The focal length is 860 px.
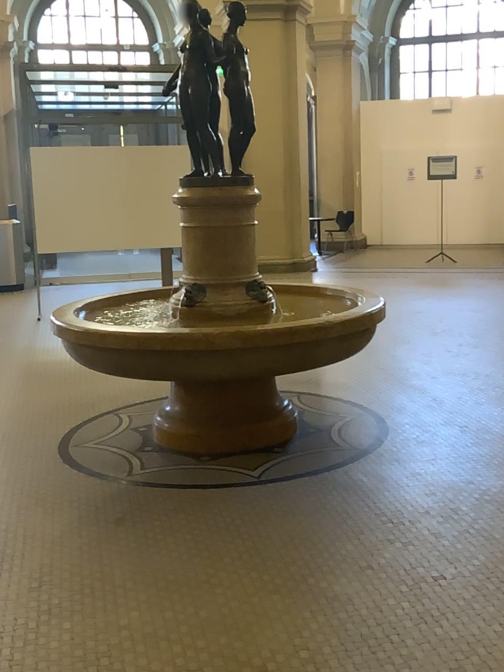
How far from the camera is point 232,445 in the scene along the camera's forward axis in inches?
190

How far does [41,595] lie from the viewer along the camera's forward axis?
10.9 feet

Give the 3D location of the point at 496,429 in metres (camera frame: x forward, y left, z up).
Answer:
(4.96, -1.41, -0.54)

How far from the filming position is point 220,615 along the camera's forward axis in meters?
3.10

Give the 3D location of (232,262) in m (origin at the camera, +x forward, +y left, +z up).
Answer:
(4.95, 0.11, 0.42)

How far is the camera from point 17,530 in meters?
3.90

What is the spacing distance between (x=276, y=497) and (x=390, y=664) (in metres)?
1.49

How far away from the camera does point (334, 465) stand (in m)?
4.59

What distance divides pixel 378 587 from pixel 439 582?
231 mm

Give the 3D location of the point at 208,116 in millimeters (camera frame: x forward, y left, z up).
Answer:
(4858, 251, 1252)

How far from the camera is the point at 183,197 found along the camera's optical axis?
4.90 metres

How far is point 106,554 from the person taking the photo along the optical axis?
363 centimetres

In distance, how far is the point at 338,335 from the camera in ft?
15.2

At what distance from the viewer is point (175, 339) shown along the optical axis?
4.46 meters
